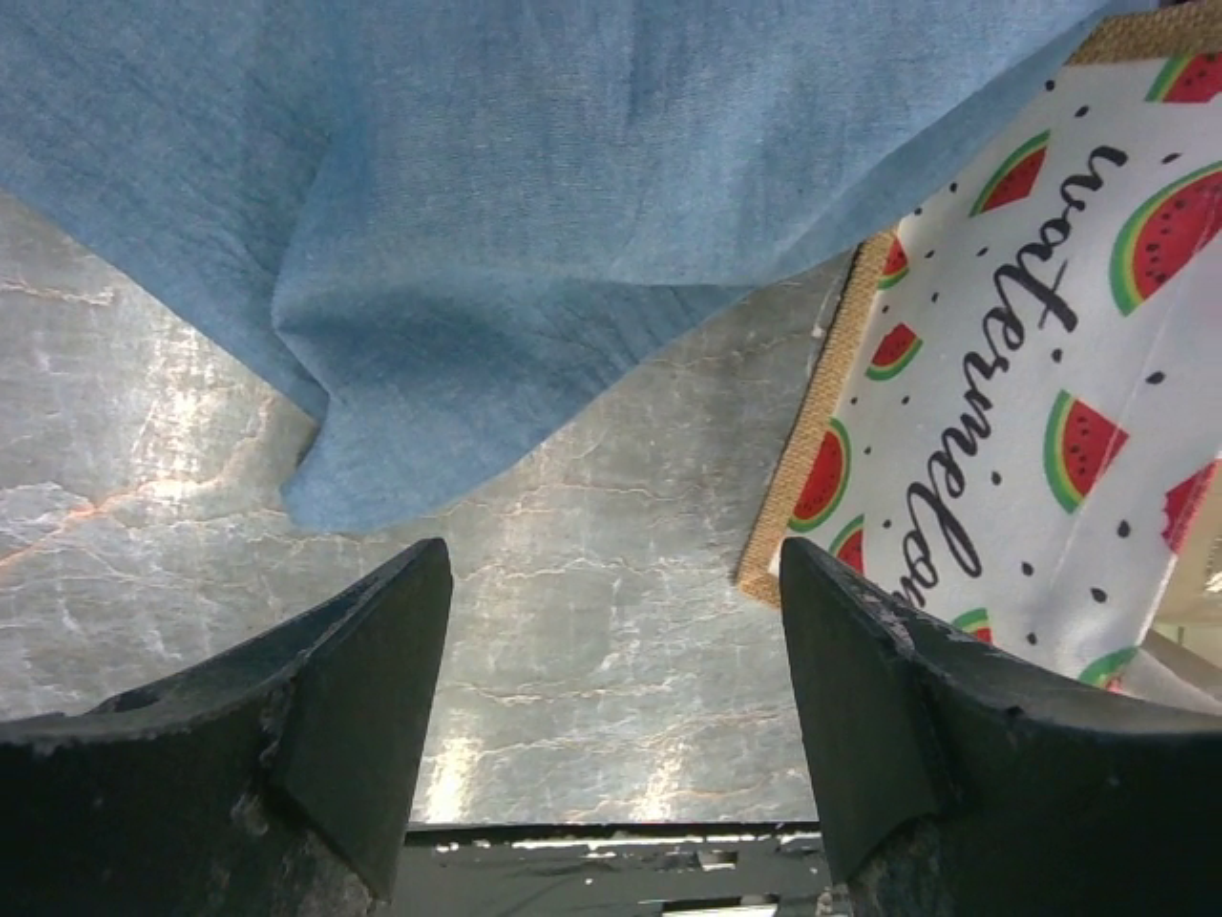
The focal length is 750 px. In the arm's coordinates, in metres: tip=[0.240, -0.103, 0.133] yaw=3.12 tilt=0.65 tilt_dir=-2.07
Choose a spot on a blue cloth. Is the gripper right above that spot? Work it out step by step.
Blue cloth: pixel (440, 214)
Spot straight below the gripper: (513, 431)
Gap right in the image ~ -0.020 m
Gap up in the image ~ 0.065 m
Image right, in the arm's axes = (cos(yaw), sin(yaw)) = (cos(3.12), sin(3.12)) = (-1.000, 0.022)
Image up, in the arm's axes = (-sin(yaw), cos(yaw)) = (-0.022, -1.000)
Move = gap right * image right + gap up * image up = -0.020 * (-1.000, 0.022) + 0.065 * (-0.022, -1.000) = (0.019, -0.065) m
Goal = tip + move = (0.240, -0.103) + (0.019, -0.065) = (0.259, -0.168) m
Distance to move = sqrt(0.019**2 + (-0.065)**2) = 0.068 m
Lined up (within 0.02 m)? 0.068 >= 0.02, so no
